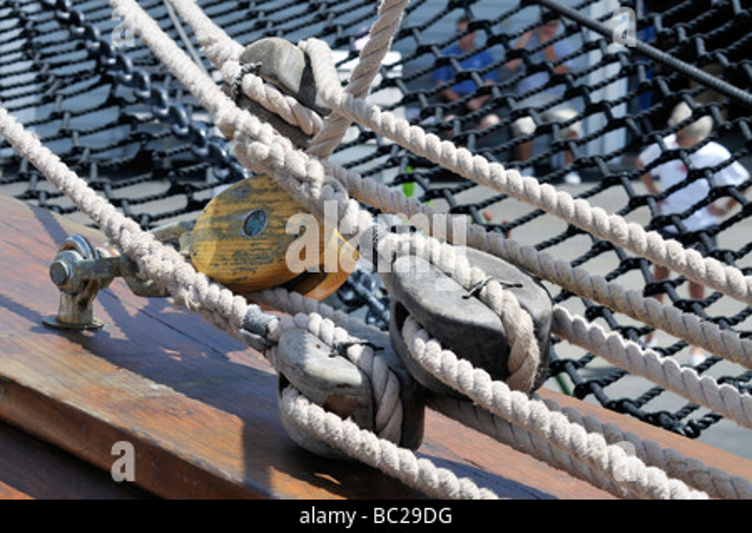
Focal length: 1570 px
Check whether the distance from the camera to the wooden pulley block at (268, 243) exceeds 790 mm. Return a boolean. True
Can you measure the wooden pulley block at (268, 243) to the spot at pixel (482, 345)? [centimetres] 35.1
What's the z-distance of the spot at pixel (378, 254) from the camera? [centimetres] 156.5
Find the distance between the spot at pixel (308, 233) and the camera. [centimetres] 169.9
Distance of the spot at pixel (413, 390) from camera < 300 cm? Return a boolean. True
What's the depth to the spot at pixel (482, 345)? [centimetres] 146.4
